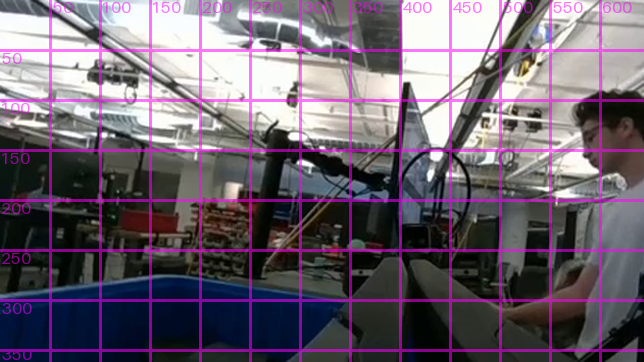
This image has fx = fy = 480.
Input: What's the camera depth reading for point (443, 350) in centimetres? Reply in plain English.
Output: 7.4 cm.
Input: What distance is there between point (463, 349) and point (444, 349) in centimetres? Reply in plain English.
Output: That's roughly 0.9 cm.
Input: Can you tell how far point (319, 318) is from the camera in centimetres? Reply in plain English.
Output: Maybe 63.5 cm.
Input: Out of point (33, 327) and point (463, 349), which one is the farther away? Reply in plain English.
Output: The more distant is point (33, 327).
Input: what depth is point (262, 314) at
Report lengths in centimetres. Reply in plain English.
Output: 65.8 cm.
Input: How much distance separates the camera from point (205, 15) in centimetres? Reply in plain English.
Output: Around 360.1 cm.
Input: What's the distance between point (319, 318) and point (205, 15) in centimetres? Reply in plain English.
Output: Somewhere around 338.3 cm.
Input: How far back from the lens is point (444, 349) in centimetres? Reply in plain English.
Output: Looks like 7.3 cm.
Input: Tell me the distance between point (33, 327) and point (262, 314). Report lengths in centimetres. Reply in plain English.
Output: About 27.8 cm, straight-line.
